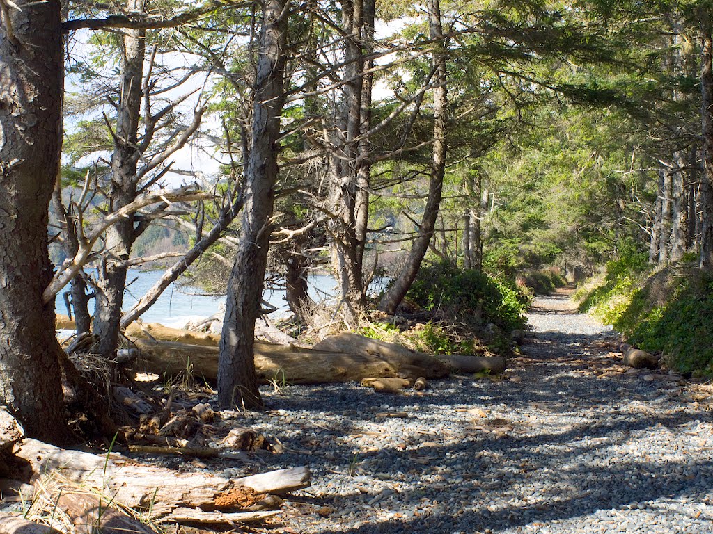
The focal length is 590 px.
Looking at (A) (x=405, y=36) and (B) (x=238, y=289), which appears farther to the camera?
(A) (x=405, y=36)

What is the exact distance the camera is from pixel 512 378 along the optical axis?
30.1 ft

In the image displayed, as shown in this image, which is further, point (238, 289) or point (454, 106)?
point (454, 106)

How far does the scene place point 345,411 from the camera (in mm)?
6625

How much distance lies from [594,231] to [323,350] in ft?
85.0

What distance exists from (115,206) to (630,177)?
2016 cm

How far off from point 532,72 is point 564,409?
205 inches

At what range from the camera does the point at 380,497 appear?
423cm

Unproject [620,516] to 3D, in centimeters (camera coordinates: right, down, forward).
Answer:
(174, 166, 388)

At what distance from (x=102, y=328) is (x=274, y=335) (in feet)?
16.9

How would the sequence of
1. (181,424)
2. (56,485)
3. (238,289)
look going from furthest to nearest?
(238,289) > (181,424) > (56,485)

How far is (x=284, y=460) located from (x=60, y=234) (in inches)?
115

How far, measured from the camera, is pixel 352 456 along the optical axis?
5.18 meters

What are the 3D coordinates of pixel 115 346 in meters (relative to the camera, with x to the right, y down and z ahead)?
(-2.52, 0.84, 6.15)

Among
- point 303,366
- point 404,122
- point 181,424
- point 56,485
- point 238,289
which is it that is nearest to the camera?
point 56,485

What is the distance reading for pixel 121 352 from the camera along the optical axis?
6.11 m

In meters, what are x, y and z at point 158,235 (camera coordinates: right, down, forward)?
(-9.57, -1.53, 28.34)

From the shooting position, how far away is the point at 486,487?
4488 mm

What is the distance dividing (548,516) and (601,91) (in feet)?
23.3

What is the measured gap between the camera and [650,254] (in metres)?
21.8

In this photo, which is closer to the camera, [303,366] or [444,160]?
[303,366]

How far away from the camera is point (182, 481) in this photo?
10.8 feet

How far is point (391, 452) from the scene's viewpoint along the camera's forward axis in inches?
207
